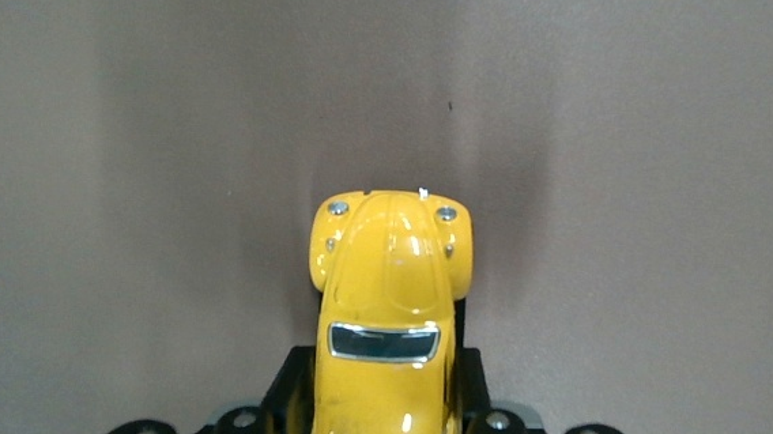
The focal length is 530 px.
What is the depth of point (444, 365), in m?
0.143
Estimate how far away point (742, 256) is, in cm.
16.7
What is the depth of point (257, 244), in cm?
17.1
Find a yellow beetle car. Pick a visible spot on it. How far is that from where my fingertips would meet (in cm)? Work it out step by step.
Where the fingertips would meet: at (387, 377), depth ≈ 16.4 cm
Yellow beetle car: at (387, 334), depth ≈ 14.1 cm
Ahead = object depth − fingertip depth = 14.1 − 16.4 = -2.3 cm
Right of the fingertips ≈ 0.1 cm
Down from the fingertips ≈ -2.0 cm
Straight-line distance = √(ahead² + right² + down²) = √((-2.3)² + 0.1² + (-2.0)²) = 3.0 cm
